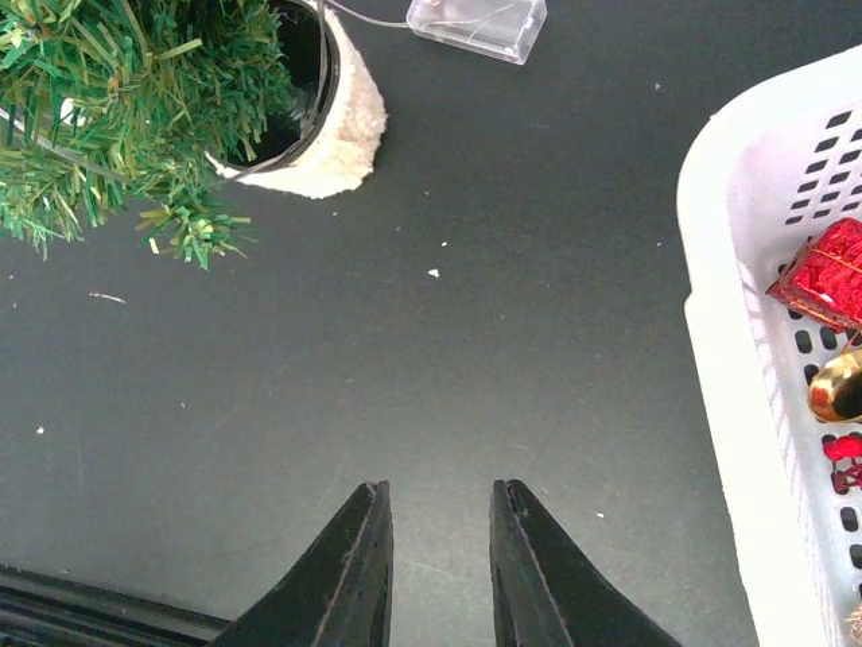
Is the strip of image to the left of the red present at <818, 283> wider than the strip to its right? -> yes
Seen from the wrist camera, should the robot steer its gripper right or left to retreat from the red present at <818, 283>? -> left
